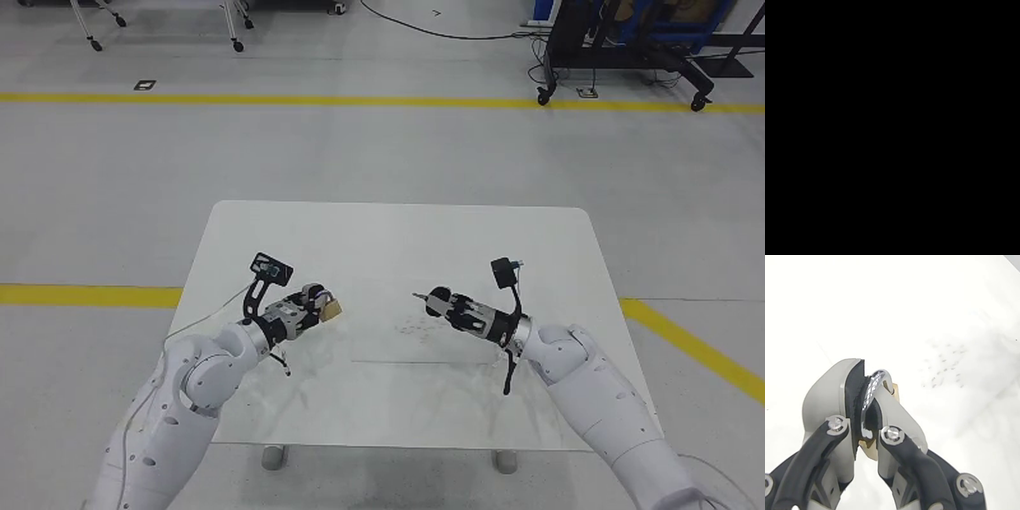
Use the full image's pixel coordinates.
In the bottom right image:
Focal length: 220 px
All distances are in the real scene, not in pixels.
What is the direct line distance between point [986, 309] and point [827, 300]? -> Just about 0.32m.
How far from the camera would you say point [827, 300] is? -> Depth: 0.30m.
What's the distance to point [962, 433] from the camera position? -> 0.30m.
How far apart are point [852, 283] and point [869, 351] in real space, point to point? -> It comes to 0.13m.
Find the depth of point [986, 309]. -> I'd say 0.45m.
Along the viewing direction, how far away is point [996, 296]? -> Roughly 0.49m from the viewpoint.
